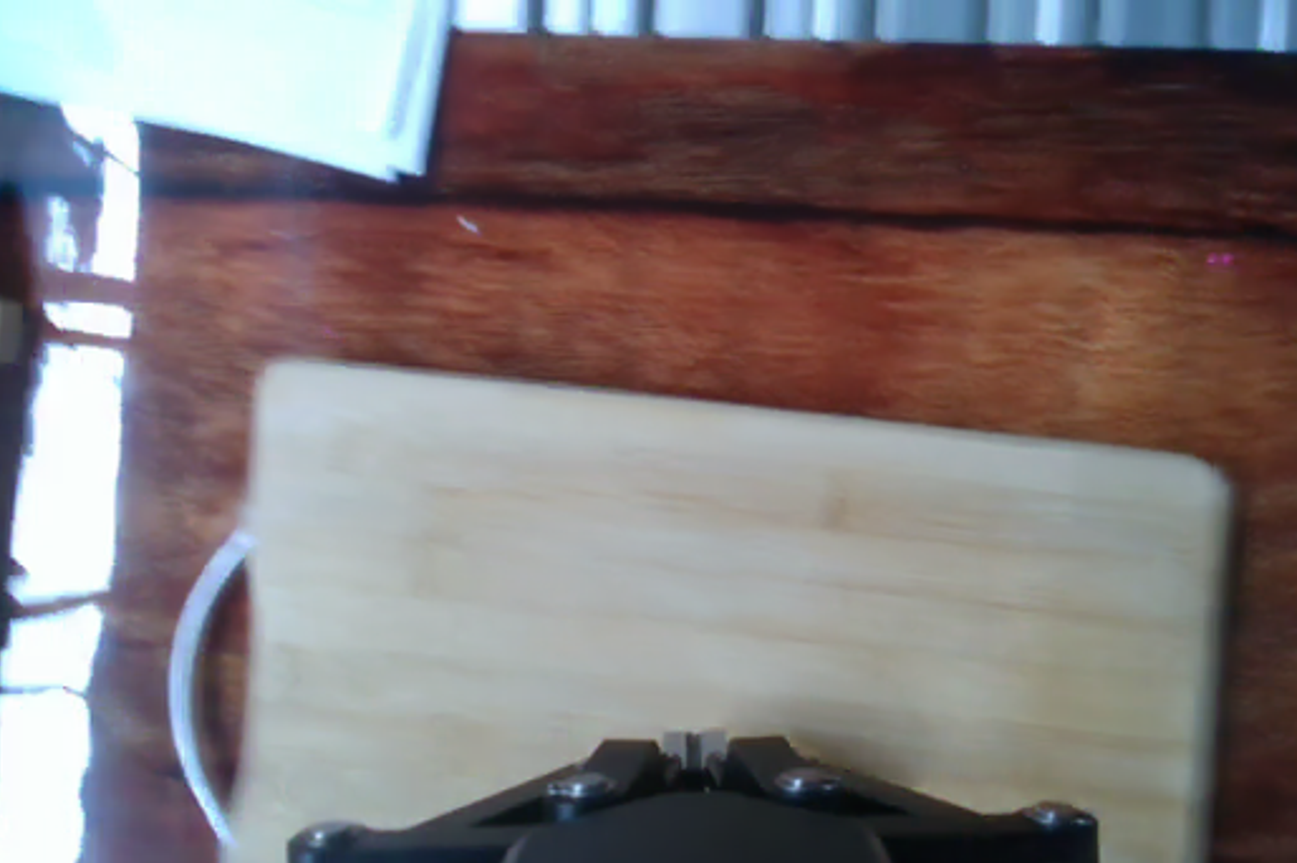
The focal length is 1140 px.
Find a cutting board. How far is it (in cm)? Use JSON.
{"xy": [566, 569], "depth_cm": 39.9}
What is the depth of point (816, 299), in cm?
41.1
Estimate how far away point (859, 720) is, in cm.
39.7
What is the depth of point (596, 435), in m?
0.397
